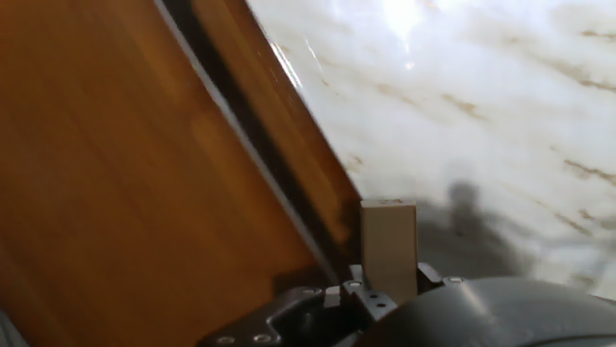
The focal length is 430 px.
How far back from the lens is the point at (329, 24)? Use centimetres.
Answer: 47.9 centimetres
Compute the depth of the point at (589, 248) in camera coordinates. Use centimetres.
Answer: 49.1 centimetres
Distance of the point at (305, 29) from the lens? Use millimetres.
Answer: 484 millimetres
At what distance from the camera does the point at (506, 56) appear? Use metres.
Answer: 0.461 metres
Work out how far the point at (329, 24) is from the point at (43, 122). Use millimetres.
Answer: 315 millimetres
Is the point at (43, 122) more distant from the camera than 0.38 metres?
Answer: no
